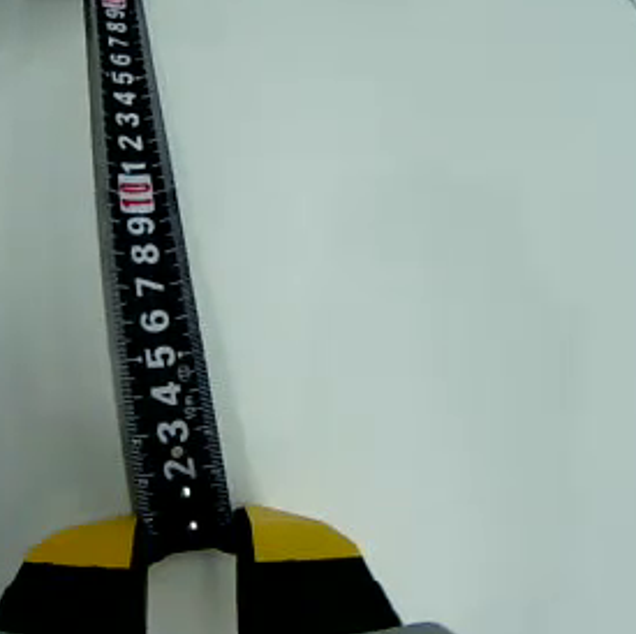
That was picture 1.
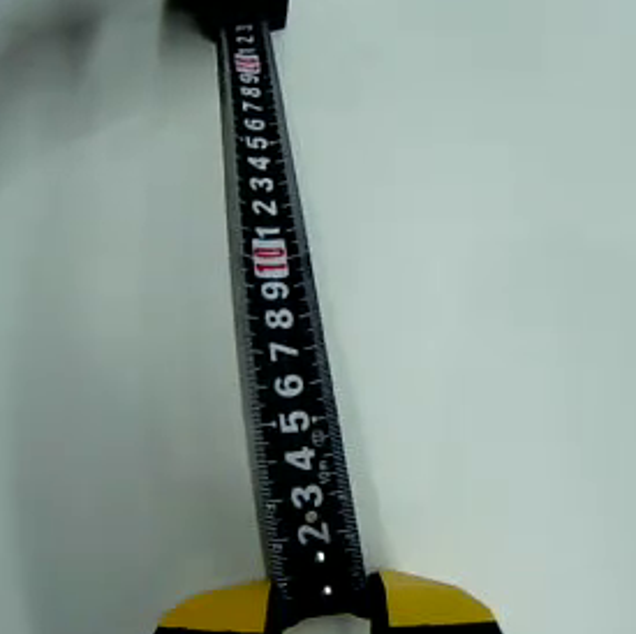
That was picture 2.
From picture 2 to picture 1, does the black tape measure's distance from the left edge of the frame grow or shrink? Shrink.
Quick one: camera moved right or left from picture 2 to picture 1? Right.
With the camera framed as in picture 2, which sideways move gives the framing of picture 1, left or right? Right.
